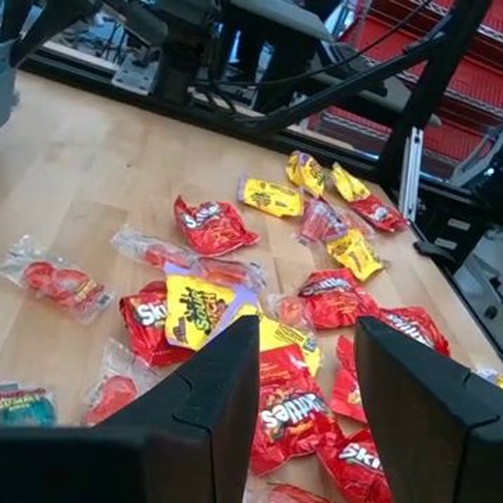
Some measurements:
How much more must the gripper move forward for its fingers to be level with the candy at (200, 309) (cm)? Roughly is fine. Reply in plain English.
=> Still 19 cm.
Is the candy at (200, 309) rightward of where the gripper currently is? True or false?
=> false
